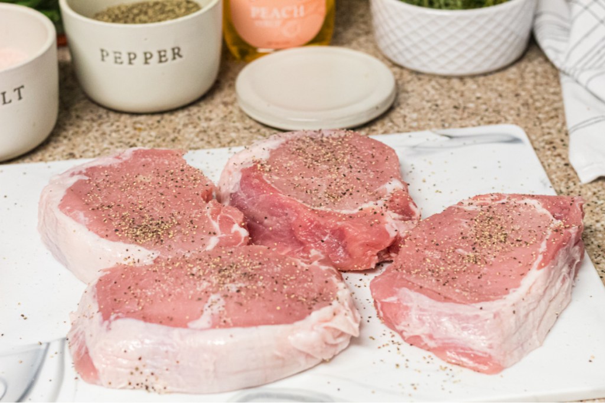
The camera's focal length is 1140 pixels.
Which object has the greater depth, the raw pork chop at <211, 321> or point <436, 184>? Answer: point <436, 184>
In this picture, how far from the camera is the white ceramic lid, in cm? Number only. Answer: 68.5
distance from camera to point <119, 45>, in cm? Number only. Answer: 63.6
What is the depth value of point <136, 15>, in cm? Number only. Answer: 67.3
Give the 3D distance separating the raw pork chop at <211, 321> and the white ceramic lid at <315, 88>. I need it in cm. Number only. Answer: 23.0
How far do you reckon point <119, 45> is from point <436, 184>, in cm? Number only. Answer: 19.2
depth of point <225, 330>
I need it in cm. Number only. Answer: 49.2
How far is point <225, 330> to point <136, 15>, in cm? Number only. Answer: 25.4
